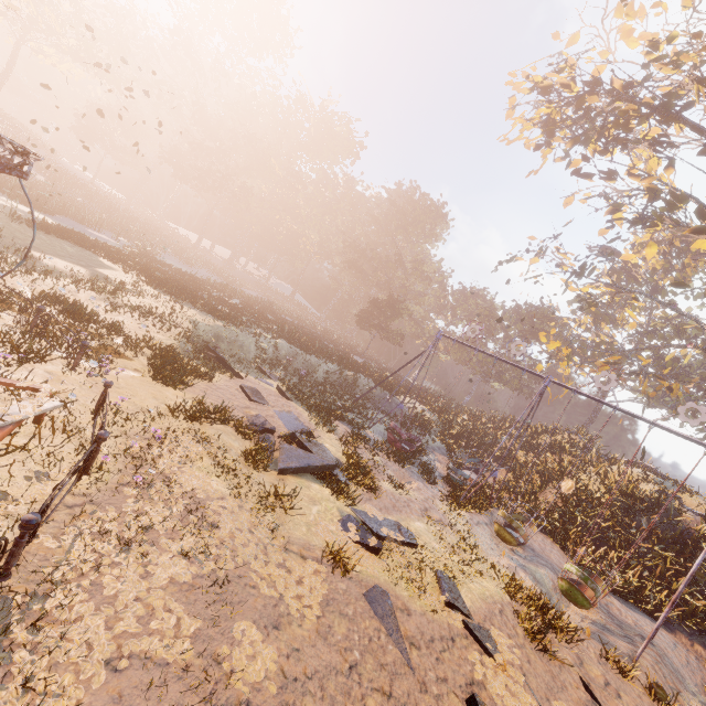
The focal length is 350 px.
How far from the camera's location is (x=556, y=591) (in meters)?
11.8

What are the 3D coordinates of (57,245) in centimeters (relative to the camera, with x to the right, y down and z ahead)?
(-1488, -542, 1780)

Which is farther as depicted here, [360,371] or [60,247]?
[360,371]

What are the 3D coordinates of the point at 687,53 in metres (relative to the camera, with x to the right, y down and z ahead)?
(15.12, -13.52, 15.94)

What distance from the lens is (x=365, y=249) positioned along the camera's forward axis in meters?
52.4

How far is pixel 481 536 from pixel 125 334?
46.0 ft

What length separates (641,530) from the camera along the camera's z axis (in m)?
15.6

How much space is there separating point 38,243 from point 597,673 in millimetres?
25286

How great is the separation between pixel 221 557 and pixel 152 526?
110 centimetres

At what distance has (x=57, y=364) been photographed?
322 inches

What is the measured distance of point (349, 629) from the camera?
567cm

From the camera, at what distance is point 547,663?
24.2 feet

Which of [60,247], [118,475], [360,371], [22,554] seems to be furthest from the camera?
[360,371]

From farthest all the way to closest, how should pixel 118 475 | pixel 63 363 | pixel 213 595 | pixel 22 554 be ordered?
pixel 63 363 > pixel 118 475 > pixel 213 595 > pixel 22 554

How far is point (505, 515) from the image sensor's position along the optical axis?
40.5 feet

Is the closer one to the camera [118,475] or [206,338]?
[118,475]

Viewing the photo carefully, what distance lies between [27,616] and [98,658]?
0.81 metres

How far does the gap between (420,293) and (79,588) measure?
53997mm

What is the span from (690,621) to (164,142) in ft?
314

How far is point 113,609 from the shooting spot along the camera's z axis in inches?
152

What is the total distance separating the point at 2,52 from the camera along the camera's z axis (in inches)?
2445

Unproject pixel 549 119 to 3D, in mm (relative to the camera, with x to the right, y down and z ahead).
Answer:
(12690, -15036, 22750)

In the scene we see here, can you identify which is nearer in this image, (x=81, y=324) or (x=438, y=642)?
(x=438, y=642)
